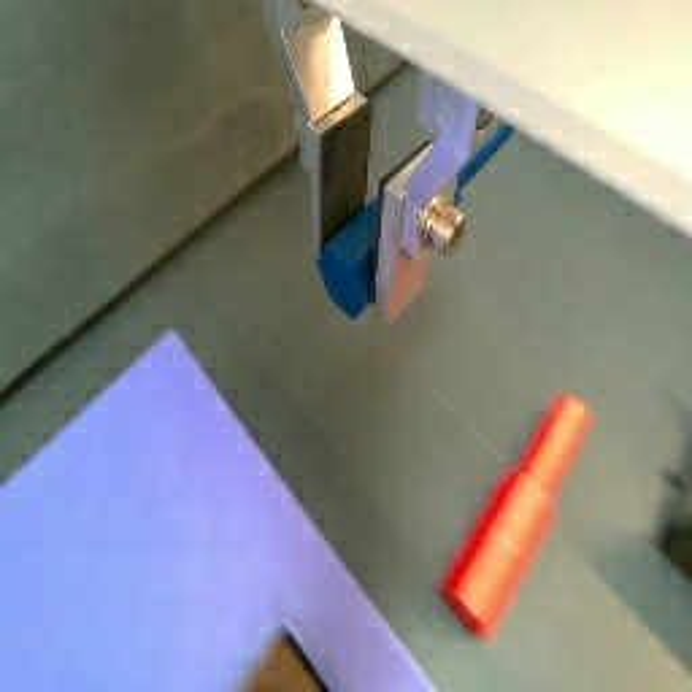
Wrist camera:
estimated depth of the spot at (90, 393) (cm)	22.6
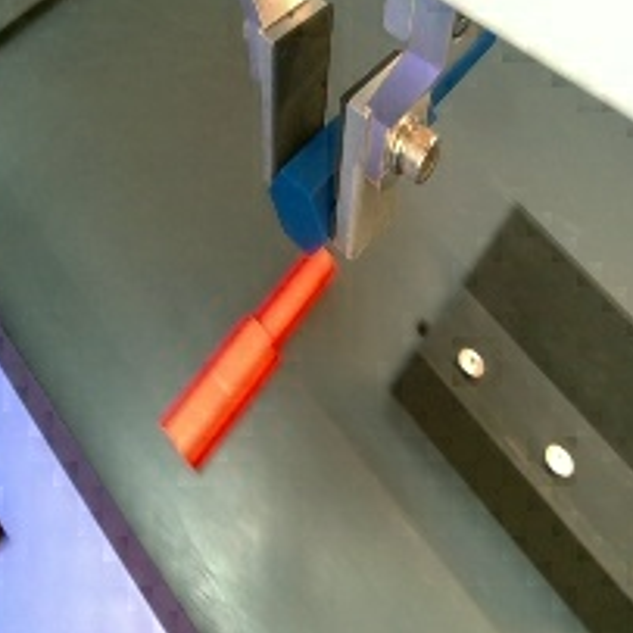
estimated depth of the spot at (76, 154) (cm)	26.5
